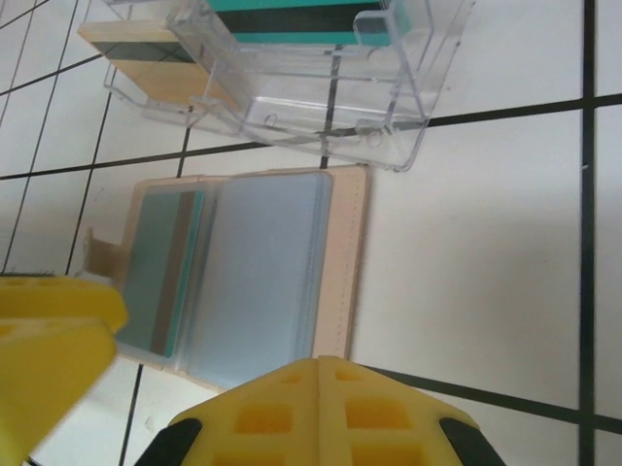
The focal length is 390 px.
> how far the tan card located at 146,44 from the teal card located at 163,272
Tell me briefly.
I'd say 11.7 cm.
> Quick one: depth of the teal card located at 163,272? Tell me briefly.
The teal card located at 163,272 sits about 21.2 cm away.
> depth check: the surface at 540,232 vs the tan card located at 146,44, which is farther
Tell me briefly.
The tan card located at 146,44 is more distant.
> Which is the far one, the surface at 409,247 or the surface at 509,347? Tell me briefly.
It would be the surface at 409,247.
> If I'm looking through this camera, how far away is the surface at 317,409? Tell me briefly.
The depth is 6.6 cm.
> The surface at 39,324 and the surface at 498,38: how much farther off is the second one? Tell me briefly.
The surface at 498,38 is farther by 3.6 cm.
